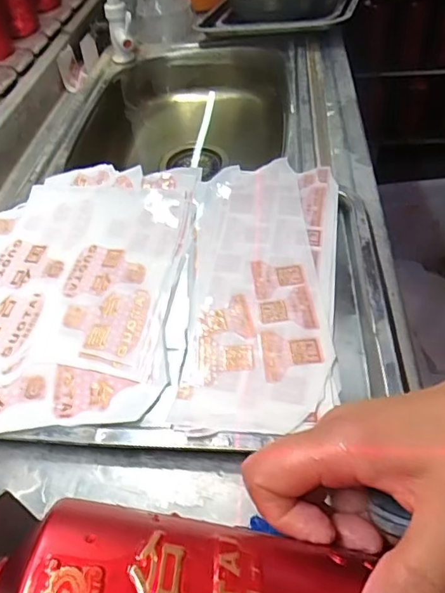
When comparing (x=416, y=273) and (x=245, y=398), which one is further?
(x=416, y=273)

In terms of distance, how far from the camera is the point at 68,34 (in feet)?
2.777

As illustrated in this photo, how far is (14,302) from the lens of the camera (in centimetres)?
45.2

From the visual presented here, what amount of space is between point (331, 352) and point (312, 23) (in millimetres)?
596

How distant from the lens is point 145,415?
0.369 m

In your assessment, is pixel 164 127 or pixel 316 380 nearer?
pixel 316 380

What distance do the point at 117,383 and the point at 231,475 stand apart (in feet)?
0.366

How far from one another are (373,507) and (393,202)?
1.138 metres

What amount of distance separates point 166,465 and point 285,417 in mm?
88

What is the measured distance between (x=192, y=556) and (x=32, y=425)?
20.7cm

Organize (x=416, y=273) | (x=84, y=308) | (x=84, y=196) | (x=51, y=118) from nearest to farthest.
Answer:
(x=84, y=308) → (x=84, y=196) → (x=51, y=118) → (x=416, y=273)

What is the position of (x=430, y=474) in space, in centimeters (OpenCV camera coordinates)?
(7.7, 6.6, 19.9)

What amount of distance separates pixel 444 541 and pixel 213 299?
10.94 inches

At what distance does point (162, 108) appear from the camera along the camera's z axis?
79.8 centimetres

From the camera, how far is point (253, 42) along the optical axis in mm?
805

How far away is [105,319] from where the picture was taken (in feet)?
1.422

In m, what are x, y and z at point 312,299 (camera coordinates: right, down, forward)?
(0.075, 0.002, 0.427)

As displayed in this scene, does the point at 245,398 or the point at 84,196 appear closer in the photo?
the point at 245,398

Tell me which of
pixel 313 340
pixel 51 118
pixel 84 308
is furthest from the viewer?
pixel 51 118

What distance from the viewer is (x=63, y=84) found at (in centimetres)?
81.9

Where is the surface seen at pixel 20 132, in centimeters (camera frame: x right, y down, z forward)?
(-29.4, -23.9, 69.4)

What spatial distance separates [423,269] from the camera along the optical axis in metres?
1.367

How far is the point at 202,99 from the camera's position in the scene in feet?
2.612
